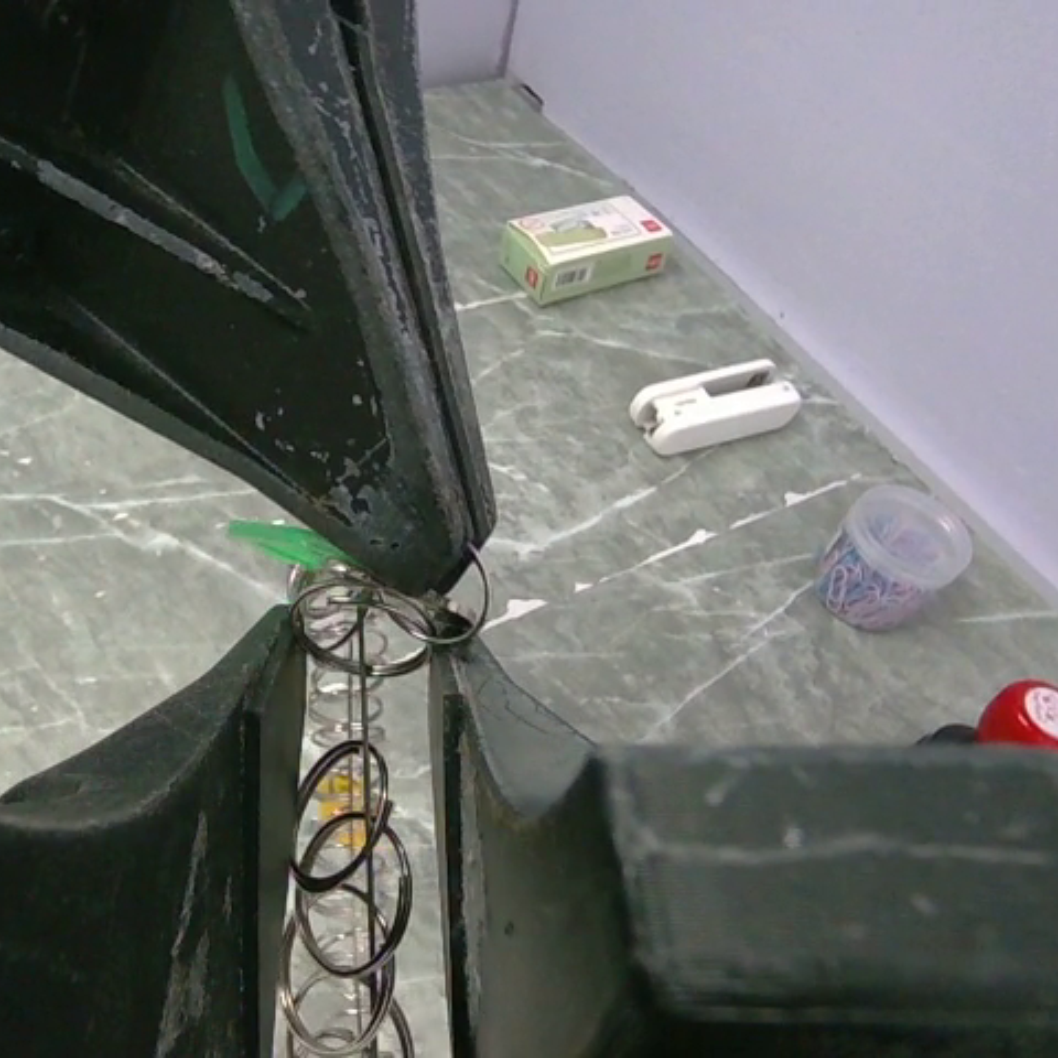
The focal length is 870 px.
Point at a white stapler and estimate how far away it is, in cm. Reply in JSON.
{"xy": [737, 402], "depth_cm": 52.2}
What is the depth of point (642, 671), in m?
0.434
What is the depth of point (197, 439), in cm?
11.7
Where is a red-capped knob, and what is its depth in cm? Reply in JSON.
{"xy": [1037, 715], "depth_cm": 35.5}
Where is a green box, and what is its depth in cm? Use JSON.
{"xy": [591, 247], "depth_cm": 58.8}
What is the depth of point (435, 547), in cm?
11.1
